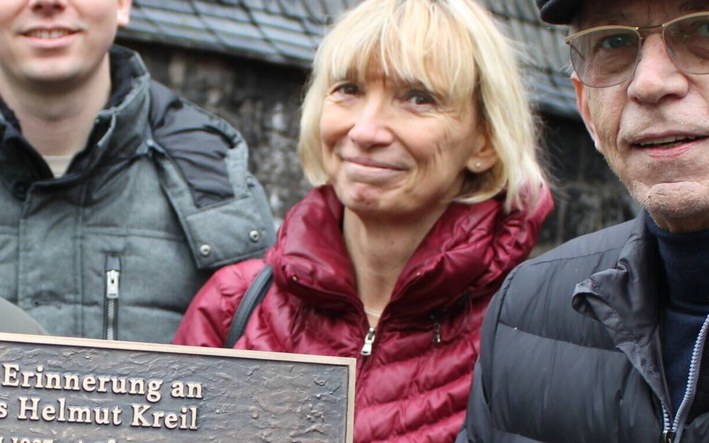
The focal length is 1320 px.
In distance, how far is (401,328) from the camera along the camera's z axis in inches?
109

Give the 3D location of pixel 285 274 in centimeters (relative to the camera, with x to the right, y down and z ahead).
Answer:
(-15, 11, 285)

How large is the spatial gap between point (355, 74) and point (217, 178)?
32.4 inches

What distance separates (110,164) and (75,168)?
109 mm

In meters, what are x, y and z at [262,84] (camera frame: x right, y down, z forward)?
(-0.48, -0.71, 6.85)

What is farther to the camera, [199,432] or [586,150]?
[586,150]

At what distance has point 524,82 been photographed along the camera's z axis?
10.6 ft

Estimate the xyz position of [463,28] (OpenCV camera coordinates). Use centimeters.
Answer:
(24, -42, 294)

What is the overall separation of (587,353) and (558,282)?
17 centimetres

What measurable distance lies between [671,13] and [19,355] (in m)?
1.17

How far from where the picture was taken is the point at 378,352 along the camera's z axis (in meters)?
2.77

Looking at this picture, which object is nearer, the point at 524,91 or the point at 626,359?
the point at 626,359

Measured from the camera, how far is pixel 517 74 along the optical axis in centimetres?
302

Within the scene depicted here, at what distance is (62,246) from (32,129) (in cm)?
33

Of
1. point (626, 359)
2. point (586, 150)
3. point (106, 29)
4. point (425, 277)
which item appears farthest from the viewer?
point (586, 150)

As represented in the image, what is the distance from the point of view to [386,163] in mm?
2853

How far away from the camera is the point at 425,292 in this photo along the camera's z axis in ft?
8.91

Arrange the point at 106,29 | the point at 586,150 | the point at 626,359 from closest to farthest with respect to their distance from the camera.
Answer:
the point at 626,359 < the point at 106,29 < the point at 586,150

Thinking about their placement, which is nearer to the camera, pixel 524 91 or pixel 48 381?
pixel 48 381

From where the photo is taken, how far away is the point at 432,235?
112 inches

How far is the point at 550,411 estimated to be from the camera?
221 centimetres

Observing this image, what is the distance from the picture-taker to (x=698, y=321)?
6.97ft

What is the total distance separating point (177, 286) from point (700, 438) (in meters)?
1.80
